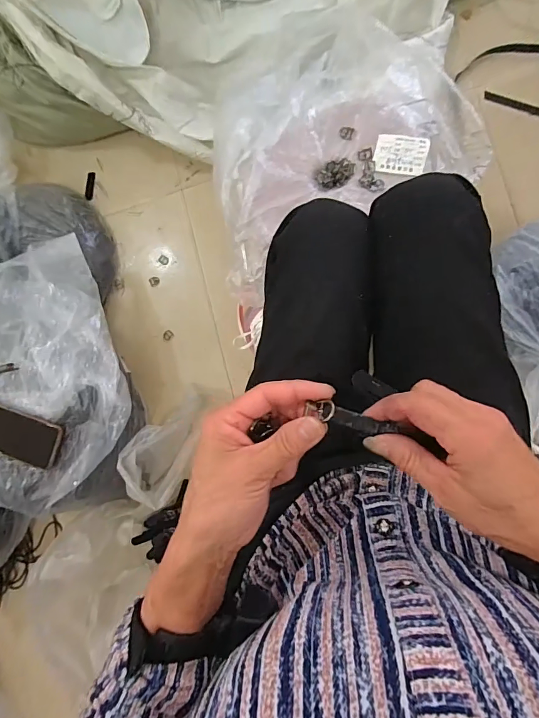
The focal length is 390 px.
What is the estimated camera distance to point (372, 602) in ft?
0.709

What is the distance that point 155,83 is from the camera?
0.734m

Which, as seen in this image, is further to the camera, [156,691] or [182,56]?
[182,56]

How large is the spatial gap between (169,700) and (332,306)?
1.028 ft

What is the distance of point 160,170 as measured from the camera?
0.863m

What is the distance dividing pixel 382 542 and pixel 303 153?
0.545 meters

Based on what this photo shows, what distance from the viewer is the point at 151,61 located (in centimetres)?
72.1

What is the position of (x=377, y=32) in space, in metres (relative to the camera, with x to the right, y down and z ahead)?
(0.166, -0.502, 0.605)

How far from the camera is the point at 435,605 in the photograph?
20.5cm

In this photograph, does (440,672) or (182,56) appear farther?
(182,56)

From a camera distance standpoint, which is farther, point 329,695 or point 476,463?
point 476,463

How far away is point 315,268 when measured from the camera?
371 mm

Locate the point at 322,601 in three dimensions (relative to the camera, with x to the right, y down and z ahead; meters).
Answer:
(0.030, 0.135, 0.220)

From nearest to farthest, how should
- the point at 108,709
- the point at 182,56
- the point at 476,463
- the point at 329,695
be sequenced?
1. the point at 329,695
2. the point at 476,463
3. the point at 108,709
4. the point at 182,56

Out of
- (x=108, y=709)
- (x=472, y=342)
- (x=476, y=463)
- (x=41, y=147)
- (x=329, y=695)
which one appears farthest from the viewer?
(x=41, y=147)

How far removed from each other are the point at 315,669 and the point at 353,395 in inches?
9.09

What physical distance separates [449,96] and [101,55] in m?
0.622

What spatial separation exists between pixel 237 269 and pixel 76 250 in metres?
0.309

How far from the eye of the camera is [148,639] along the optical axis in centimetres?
24.9

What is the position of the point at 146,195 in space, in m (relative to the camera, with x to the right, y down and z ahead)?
(-0.270, -0.360, 0.870)

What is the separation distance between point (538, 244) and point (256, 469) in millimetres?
550

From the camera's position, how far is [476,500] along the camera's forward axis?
22.4cm

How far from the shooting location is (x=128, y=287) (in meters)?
0.851
